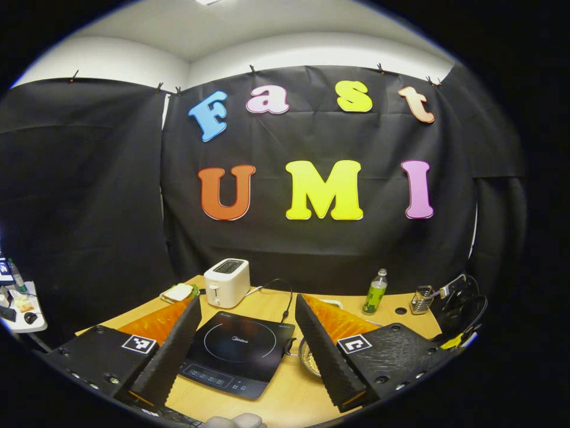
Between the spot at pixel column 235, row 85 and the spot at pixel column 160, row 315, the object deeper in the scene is the spot at pixel column 235, row 85.
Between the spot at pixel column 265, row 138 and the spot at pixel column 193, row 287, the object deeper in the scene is the spot at pixel column 265, row 138.
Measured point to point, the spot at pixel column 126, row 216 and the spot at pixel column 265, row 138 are 88.6 cm apart.
